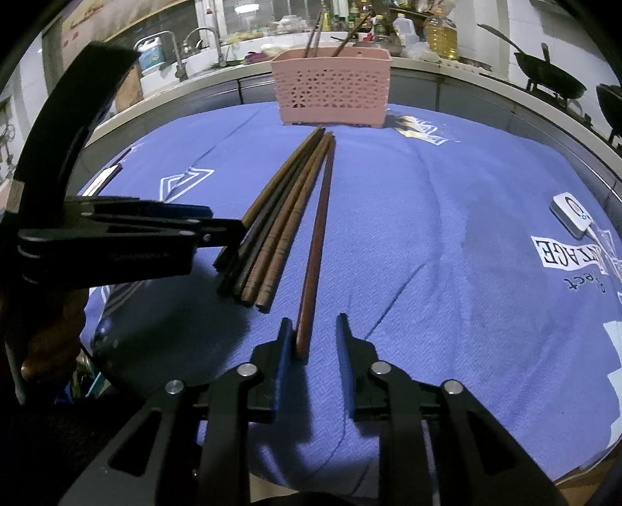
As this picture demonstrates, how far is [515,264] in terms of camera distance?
13.6 cm

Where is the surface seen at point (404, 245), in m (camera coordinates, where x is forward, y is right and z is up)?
(0.154, 0.062, 0.014)

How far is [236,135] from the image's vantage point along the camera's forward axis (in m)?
0.304

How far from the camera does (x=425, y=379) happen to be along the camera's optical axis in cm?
10.3

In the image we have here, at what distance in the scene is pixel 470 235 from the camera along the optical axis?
0.155m

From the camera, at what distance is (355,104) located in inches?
10.45

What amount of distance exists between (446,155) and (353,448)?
0.294m

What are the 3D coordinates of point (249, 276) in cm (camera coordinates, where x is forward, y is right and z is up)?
(14.9, -4.1, -0.7)

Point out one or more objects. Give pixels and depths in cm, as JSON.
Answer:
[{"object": "reddish chopstick", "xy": [317, 241], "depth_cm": 16.0}, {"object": "basket", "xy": [331, 86], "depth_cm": 25.0}, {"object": "cloth", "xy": [447, 234], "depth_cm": 15.7}]

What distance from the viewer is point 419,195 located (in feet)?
0.608

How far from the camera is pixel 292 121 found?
0.304m

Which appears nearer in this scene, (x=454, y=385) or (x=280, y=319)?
(x=454, y=385)

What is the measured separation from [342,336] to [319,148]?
20.9 centimetres

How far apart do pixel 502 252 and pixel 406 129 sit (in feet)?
0.760

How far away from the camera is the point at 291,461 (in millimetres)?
86

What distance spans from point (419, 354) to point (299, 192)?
151 mm

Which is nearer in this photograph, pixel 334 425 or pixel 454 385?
pixel 454 385

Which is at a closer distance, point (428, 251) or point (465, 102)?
point (428, 251)
